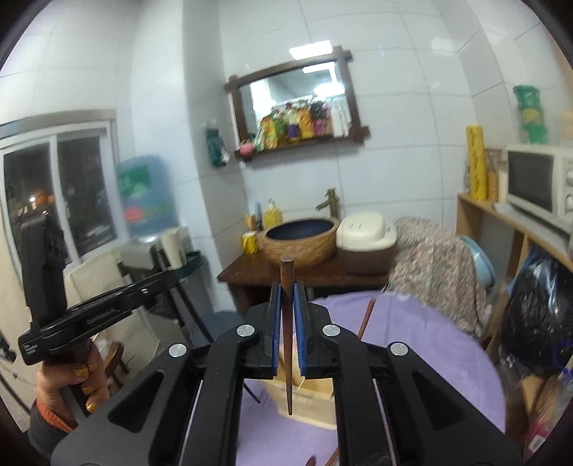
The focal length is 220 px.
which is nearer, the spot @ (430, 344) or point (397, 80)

the spot @ (430, 344)

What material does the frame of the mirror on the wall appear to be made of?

The frame of the mirror appears to be made of wood.

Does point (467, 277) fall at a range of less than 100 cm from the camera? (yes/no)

yes

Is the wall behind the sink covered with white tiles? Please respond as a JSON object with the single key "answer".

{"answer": "yes"}

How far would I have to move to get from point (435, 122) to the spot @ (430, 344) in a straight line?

108.2 cm

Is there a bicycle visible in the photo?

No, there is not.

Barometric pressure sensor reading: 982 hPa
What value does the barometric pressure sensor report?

The barometric pressure sensor reports 982 hPa.

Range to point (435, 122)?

87.1 cm

